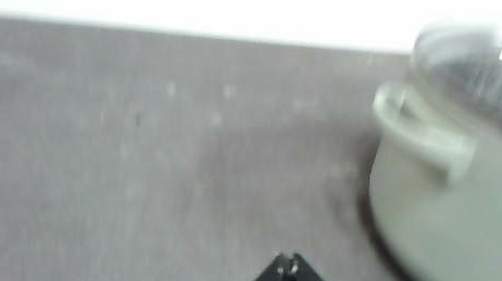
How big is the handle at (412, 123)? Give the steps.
Real size: about 7.1 cm
Edge pixels: (376, 93), (466, 168)
Apparent size = sqrt((466 - 376)^2 + (168 - 93)^2) = 117 px
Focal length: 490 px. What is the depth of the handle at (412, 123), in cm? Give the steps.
Distance from the camera = focal length * real size / apparent size = 490 * 7.1 / 117 = 29.7 cm
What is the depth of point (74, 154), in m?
0.427
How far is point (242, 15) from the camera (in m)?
0.738
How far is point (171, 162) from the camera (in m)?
0.439
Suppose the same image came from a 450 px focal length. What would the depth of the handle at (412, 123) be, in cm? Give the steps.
Distance from the camera = focal length * real size / apparent size = 450 * 7.1 / 117 = 27.3 cm
